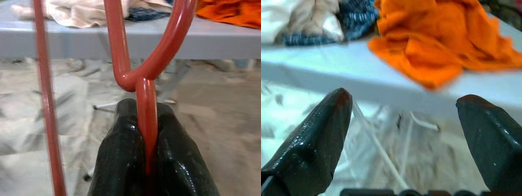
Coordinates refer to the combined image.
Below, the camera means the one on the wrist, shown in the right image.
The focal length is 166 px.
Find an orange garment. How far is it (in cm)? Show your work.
Position in the image: (440, 45)
Opposite edges: (367, 45), (511, 45)
Apparent span = 511 - 367 = 144 px
True span ≈ 21.9 cm
Distance = focal length * true span / apparent span = 166 * 21.9 / 144 = 25.2 cm
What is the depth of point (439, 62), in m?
0.21
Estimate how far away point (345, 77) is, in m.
0.20
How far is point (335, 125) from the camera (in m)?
0.07
